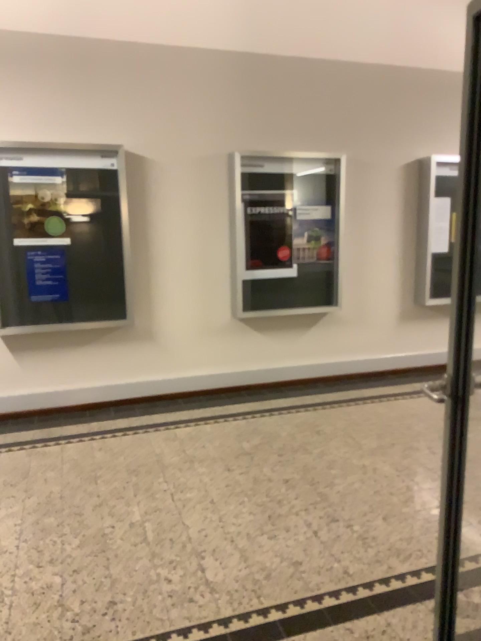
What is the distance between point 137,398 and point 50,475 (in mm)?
1489

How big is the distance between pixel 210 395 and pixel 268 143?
2.38 meters

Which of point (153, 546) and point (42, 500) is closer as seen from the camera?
point (153, 546)

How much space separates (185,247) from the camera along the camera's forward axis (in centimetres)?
470

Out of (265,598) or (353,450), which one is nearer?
(265,598)

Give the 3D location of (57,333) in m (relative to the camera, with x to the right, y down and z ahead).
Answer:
(-1.54, 0.17, 4.41)

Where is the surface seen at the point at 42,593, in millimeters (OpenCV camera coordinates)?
(-828, 1178, 2197)

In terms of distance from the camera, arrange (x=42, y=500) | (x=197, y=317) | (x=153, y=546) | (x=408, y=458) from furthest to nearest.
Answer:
(x=197, y=317), (x=408, y=458), (x=42, y=500), (x=153, y=546)

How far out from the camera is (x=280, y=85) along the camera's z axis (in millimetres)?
4770

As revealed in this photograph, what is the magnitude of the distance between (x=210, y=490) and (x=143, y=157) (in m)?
2.82

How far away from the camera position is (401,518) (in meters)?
2.74

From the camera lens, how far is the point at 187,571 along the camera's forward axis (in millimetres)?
2346

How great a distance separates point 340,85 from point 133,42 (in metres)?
1.95

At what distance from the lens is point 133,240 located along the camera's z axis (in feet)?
14.9

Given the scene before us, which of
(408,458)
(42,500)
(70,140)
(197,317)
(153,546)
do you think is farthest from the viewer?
(197,317)

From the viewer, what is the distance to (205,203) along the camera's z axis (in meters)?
4.70

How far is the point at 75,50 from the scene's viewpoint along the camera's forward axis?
417cm

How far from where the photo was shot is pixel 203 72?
453 centimetres

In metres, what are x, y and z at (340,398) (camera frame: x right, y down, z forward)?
(0.91, 0.76, 4.70)

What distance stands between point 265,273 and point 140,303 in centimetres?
118

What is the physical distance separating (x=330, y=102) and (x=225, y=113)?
1054 mm

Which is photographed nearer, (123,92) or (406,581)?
(406,581)

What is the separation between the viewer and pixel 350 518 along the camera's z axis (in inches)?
108
